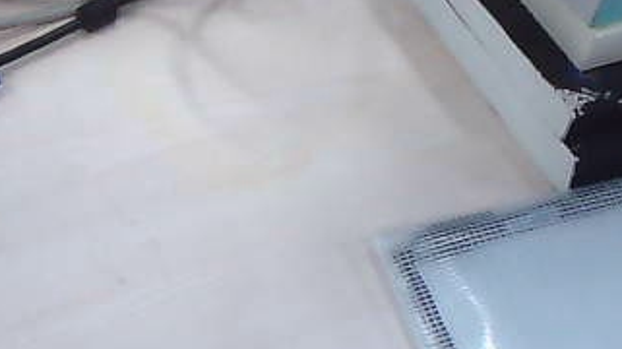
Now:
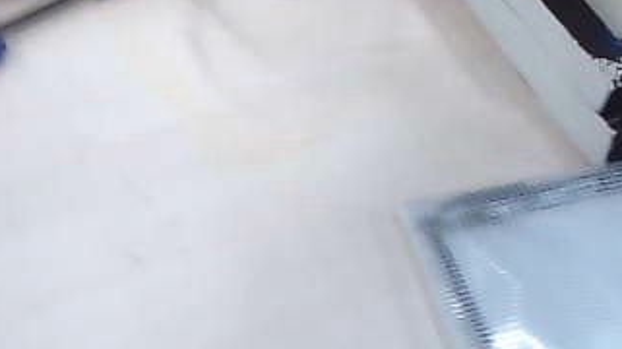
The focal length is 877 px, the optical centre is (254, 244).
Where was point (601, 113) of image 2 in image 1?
[564, 141]
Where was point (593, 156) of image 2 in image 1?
[559, 182]
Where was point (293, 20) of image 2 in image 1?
[274, 54]
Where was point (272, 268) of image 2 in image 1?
[251, 288]
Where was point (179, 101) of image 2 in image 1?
[164, 131]
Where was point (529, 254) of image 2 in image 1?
[498, 275]
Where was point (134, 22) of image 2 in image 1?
[122, 56]
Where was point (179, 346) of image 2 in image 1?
out of view
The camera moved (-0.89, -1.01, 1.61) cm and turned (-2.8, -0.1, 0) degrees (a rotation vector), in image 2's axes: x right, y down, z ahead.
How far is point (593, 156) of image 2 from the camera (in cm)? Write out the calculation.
In image 1: (559, 182)
Lens distortion: small
With the camera's turn undone = (559, 182) rotated by (2.8, 0.1, 0) degrees = (562, 139)
Disparity in x = 562 - 593 = -31 px
Pixels from centre = 562 - 254 = 308 px
Depth = (focal length * move right - pixels from centre * move ahead) / disparity = (877 * (-0.89) - 308 * 1.61) / (-31) = (-780.53 - 495.88) / (-31) = -1276.41 / (-31) = 41.2 cm
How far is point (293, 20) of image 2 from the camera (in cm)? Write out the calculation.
In image 1: (274, 54)
Lens distortion: small
With the camera's turn undone = (274, 54) rotated by (2.8, 0.1, 0) degrees = (276, 9)
Disparity in x = 276 - 293 = -17 px
Pixels from centre = 276 - 254 = 22 px
Depth = (focal length * move right - pixels from centre * move ahead) / disparity = (877 * (-0.89) - 22 * 1.61) / (-17) = (-780.53 - 35.42) / (-17) = -815.95 / (-17) = 48.0 cm
